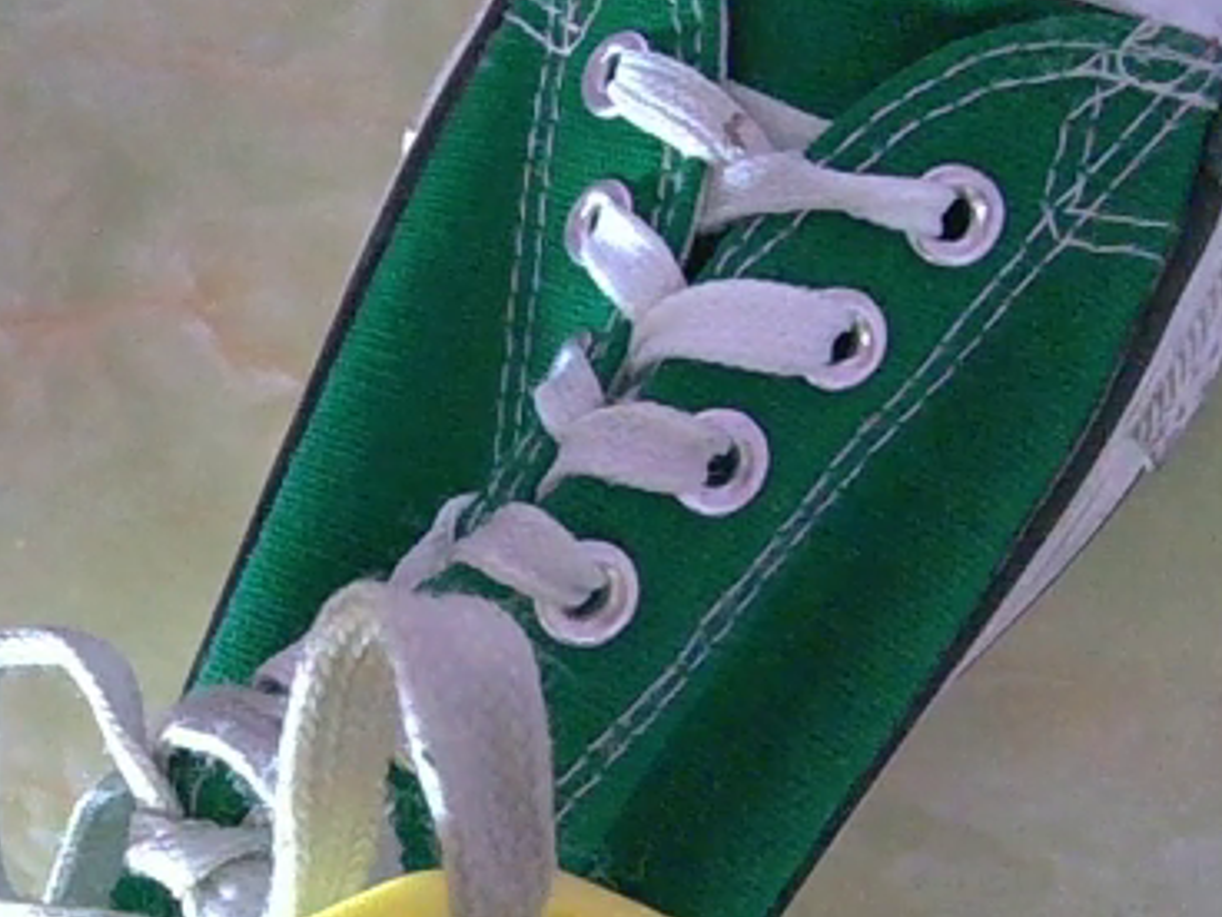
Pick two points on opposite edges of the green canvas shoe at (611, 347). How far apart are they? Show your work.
Physical size ~ 8.3 cm
Edge pixels: (398, 176), (981, 644)
Size in the image = sqrt((981 - 398)**2 + (644 - 176)**2) = 748 px
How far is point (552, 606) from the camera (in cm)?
11.3
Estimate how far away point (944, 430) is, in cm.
12.4
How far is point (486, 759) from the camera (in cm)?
7.2
